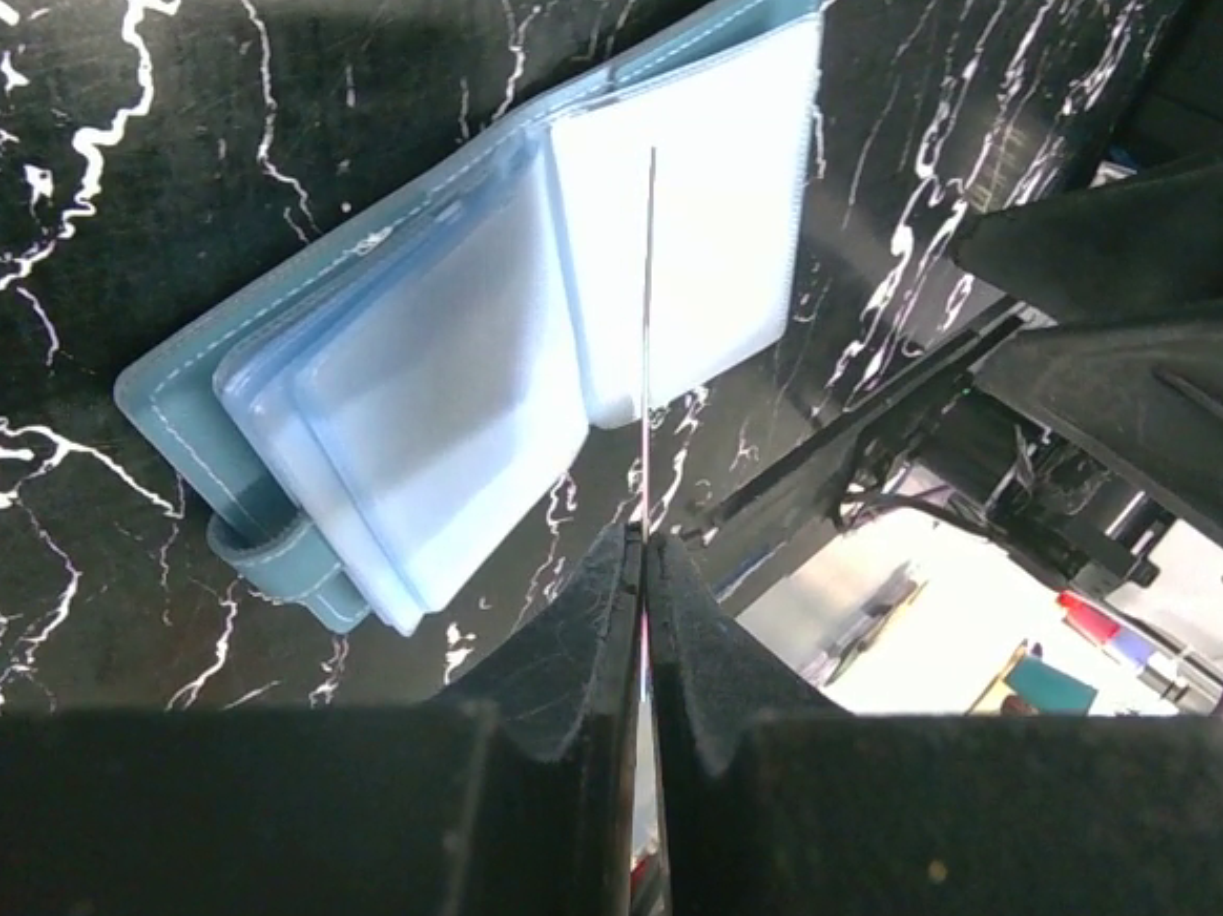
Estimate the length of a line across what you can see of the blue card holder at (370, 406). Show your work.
Actual span ~ 15.1 cm
Opposite edges: (209, 538), (805, 145)
Span in the image = sqrt((805 - 209)**2 + (538 - 145)**2) = 714 px
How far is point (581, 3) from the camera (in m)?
0.159
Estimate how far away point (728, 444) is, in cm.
34.9
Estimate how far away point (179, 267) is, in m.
0.133
